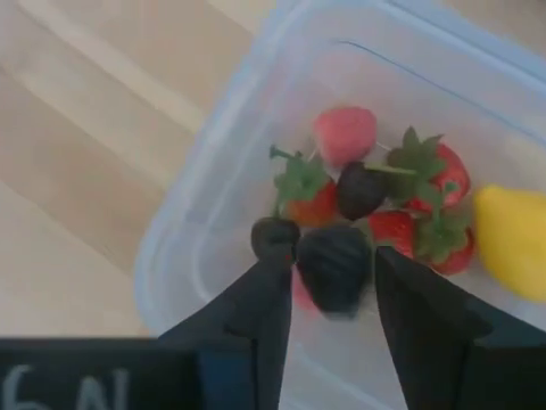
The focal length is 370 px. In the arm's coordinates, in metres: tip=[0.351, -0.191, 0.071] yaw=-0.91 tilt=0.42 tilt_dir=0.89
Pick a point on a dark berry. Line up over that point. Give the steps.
Dark berry: pixel (336, 268)
Spot straight below the gripper: (338, 266)
Error right in the picture ≈ -0.001 m
Error up in the picture ≈ -0.001 m
Picture right, in the arm's axes = (cos(yaw), sin(yaw)) = (cos(-0.91), sin(-0.91)) = (0.614, -0.790)
Picture up, in the arm's axes = (-sin(yaw), cos(yaw)) = (0.790, 0.614)
Move = error right × picture right + error up × picture up = -0.001 × (0.614, -0.790) + (-0.001) × (0.790, 0.614) = (-0.001, 0.000) m
New position = tip + move = (0.351, -0.191) + (-0.001, 0.000) = (0.350, -0.191) m
Distance to move = √((-0.001)² + 0.000²) = 0.001 m
Already lined up (within 0.02 m)? 0.001 < 0.02, so yes
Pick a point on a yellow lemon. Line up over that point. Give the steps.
Yellow lemon: pixel (537, 246)
Spot straight below the gripper: (338, 266)
Error right in the picture ≈ 0.077 m
Error up in the picture ≈ 0.003 m
Picture right, in the arm's axes = (cos(yaw), sin(yaw)) = (cos(-0.91), sin(-0.91)) = (0.614, -0.790)
Picture up, in the arm's axes = (-sin(yaw), cos(yaw)) = (0.790, 0.614)
Move = error right × picture right + error up × picture up = 0.077 × (0.614, -0.790) + 0.003 × (0.790, 0.614) = (0.050, -0.059) m
New position = tip + move = (0.351, -0.191) + (0.050, -0.059) = (0.401, -0.250) m
Distance to move = √(0.050² + (-0.059)²) = 0.077 m
Already lined up (within 0.02 m)? 0.077 ≥ 0.02, so no
